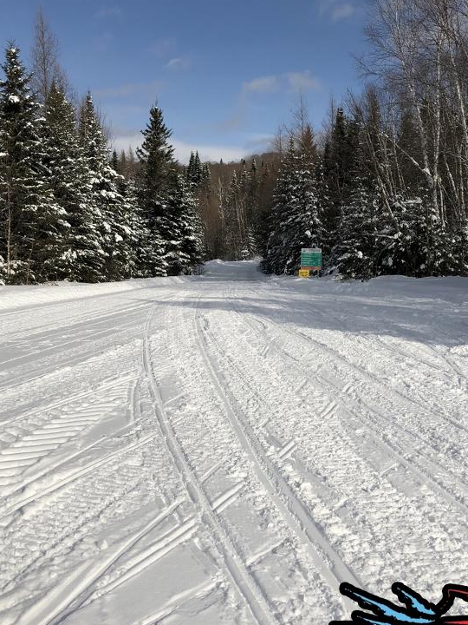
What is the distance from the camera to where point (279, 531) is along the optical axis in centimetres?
239

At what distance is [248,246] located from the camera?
64963 mm

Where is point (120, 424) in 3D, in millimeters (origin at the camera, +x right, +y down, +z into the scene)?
(-982, 958, 3888)

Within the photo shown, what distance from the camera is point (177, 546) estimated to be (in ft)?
7.57

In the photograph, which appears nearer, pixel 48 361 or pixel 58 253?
pixel 48 361

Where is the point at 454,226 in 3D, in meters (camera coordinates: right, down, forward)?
(9.64, -3.77, 18.46)

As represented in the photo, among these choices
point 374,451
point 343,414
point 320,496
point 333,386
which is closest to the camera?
point 320,496

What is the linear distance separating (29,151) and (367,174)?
18286mm

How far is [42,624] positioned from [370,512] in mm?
1680

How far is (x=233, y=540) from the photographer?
7.68 ft

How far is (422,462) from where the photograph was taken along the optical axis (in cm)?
304

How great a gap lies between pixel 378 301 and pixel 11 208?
54.2 ft

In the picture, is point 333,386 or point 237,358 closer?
point 333,386

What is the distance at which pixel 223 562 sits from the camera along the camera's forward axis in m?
2.19

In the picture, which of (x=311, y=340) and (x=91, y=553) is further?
(x=311, y=340)

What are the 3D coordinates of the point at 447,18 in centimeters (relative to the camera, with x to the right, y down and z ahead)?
(619, -850, 1194)

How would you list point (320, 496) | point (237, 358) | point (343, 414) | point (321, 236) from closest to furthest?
point (320, 496) → point (343, 414) → point (237, 358) → point (321, 236)

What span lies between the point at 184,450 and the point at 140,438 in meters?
0.43

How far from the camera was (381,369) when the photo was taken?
5184mm

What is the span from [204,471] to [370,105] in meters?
21.3

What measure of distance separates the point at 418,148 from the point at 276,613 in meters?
20.3

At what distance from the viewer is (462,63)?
11326 mm

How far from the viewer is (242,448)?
11.1ft
